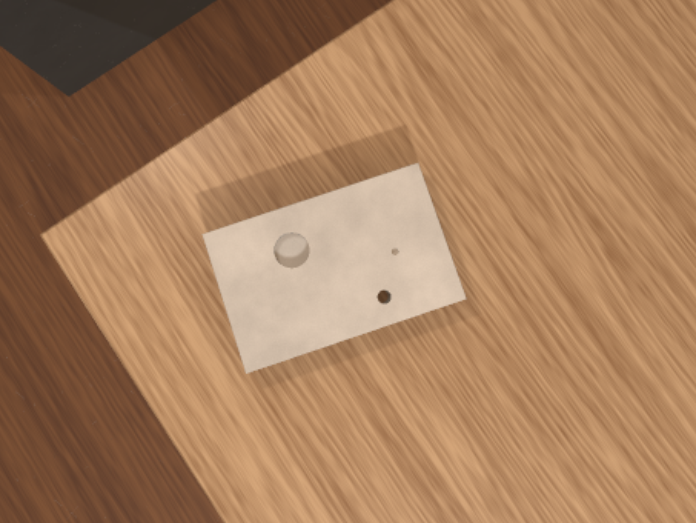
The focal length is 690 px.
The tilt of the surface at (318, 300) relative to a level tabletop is 0°.
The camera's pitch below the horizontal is 87°.
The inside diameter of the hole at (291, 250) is 2.8 centimetres.
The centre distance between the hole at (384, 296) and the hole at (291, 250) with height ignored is 8.1 centimetres.
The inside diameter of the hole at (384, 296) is 1.1 centimetres.
